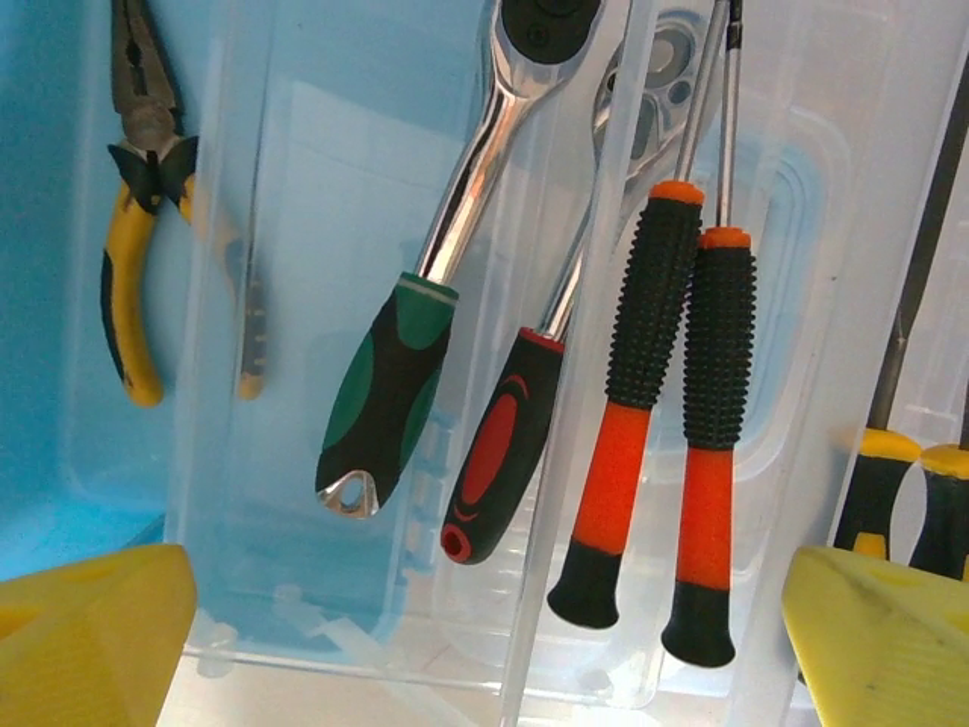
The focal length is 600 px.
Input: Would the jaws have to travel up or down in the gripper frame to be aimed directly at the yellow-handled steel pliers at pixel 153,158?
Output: Up
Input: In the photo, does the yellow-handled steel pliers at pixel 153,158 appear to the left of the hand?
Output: Yes
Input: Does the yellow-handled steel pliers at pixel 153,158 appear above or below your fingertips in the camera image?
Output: Above
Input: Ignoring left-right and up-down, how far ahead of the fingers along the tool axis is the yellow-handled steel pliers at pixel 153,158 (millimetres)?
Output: ~153 mm
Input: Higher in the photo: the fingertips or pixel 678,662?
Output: The fingertips
